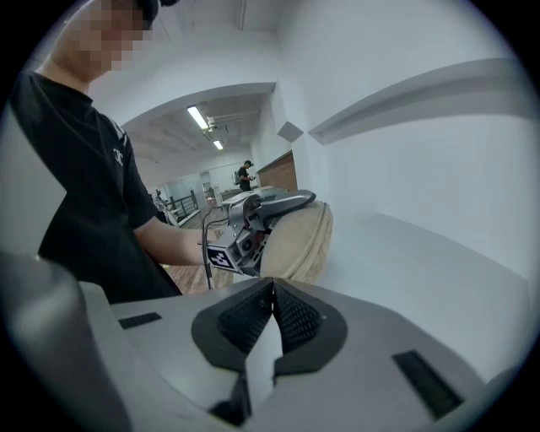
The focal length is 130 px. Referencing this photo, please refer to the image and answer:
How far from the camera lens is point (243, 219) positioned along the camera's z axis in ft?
0.604

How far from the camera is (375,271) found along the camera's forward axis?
35.8cm

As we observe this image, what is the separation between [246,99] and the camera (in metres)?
2.382

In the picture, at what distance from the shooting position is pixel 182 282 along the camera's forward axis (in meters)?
1.658

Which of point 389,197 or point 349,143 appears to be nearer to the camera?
point 389,197

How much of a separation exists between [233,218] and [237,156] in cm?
574.8

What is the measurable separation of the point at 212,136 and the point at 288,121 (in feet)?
12.016

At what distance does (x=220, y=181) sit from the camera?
5112 millimetres

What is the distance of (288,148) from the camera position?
5.935 ft

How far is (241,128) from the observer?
4.049 meters

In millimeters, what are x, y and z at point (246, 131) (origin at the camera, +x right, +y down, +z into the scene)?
(-1003, -3306, 4336)

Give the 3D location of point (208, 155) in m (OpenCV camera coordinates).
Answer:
(-2.679, -2.562, 4.720)

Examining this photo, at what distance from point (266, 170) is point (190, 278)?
12.433ft

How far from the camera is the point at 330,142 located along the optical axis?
1053 millimetres

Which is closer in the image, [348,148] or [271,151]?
[348,148]

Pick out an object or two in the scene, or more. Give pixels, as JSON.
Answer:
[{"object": "case", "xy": [303, 240]}]

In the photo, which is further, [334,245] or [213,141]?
[213,141]

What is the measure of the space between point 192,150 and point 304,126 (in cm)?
527.5
